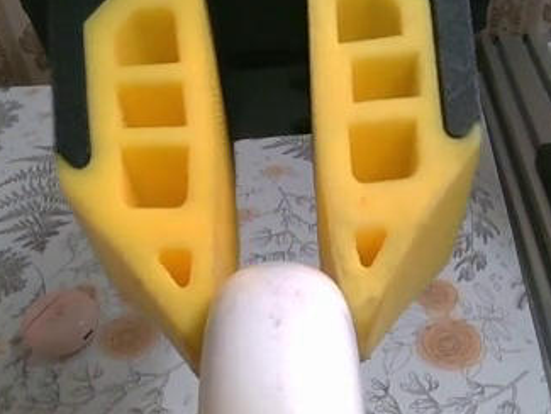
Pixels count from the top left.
how far away is the spot at pixel (x=533, y=221) from the camera in this shot about 479 millimetres
Estimate how far from the lens the spot at pixel (x=156, y=284) is. about 97 millimetres
farther from camera: the spot at pixel (x=55, y=67) or the spot at pixel (x=546, y=185)? the spot at pixel (x=546, y=185)
